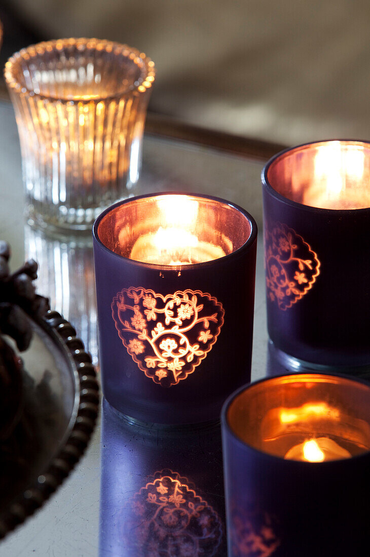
Operator: The lit tealight candle at (174, 248) — how long is it (mm)? Roughly is fine. Say it as you would aloud.
Robot: thirty-six millimetres
Operator: Does a 100 millimetres opening suffice to grasp the ribbed clear glass votive at (78, 125) across its width?
Robot: yes
Operator: For the lit tealight candle at (174, 248) and the ribbed clear glass votive at (78, 125), which is farther from the camera?
Robot: the ribbed clear glass votive
Operator: Distance of the lit tealight candle at (174, 248) relative to the ribbed clear glass votive at (78, 125) (mm)? Roughly is fine. Say it as you would aloud.
Robot: one hundred seventeen millimetres
